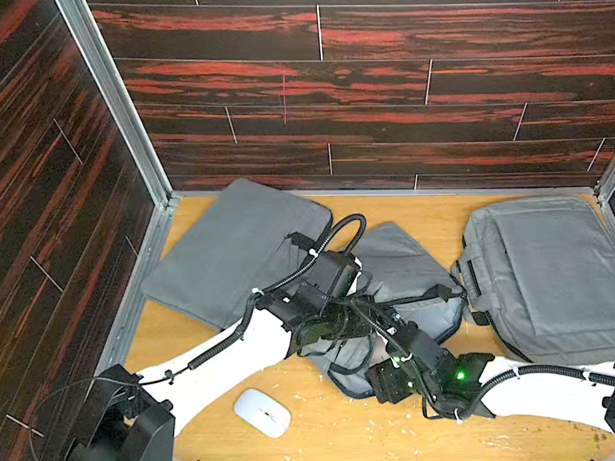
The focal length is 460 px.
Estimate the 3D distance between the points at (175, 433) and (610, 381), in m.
0.45
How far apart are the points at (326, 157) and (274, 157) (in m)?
0.13
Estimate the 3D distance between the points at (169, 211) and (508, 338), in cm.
88.9
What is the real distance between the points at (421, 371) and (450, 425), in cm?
25.2
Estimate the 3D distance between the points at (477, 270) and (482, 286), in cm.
4.3
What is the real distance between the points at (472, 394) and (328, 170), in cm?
73.5
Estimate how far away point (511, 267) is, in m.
0.99
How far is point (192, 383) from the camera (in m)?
0.47
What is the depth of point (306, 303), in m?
0.66
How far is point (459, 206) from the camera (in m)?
1.22
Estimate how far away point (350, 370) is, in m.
0.82
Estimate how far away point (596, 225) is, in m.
1.06
